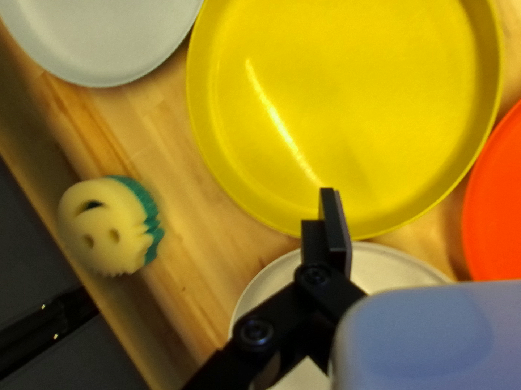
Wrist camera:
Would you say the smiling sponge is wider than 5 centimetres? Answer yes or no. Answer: yes
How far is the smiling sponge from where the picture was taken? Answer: about 38.8 centimetres
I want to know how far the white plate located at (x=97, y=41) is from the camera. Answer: about 38.0 centimetres
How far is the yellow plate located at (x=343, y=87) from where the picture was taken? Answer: about 32.3 centimetres
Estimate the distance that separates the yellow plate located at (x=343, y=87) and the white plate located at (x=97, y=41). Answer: about 24.9 centimetres
